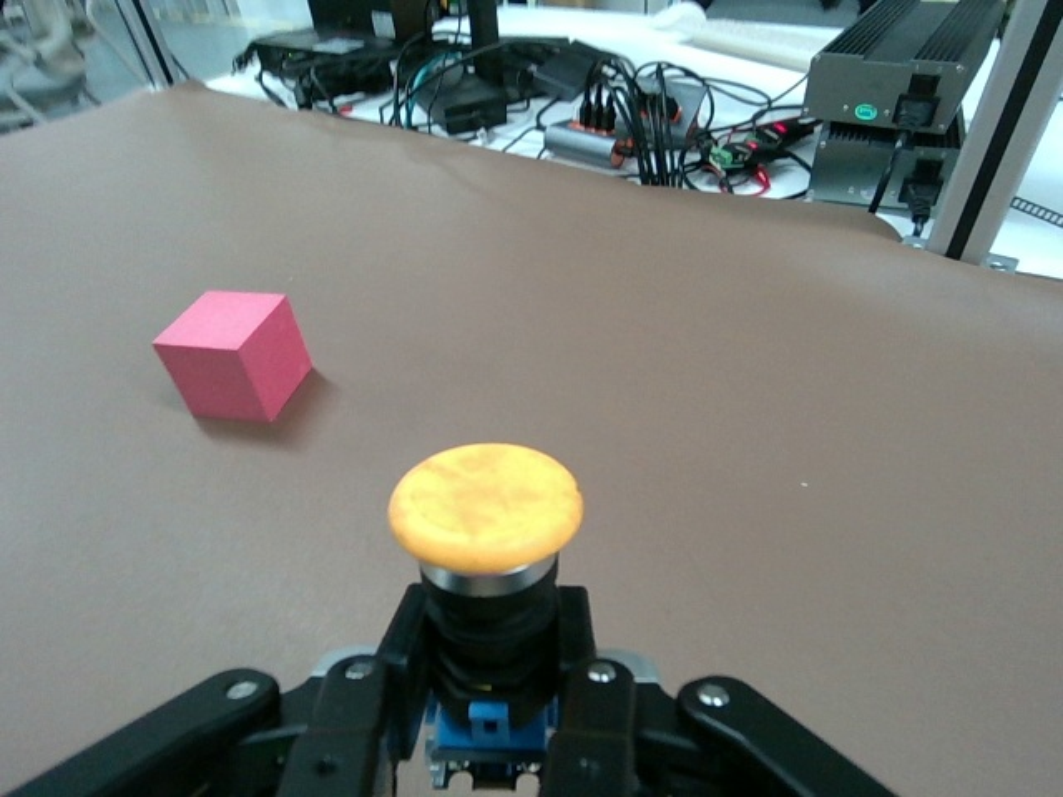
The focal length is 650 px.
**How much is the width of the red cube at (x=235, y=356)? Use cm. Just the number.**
8.0

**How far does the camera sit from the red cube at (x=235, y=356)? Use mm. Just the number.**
370

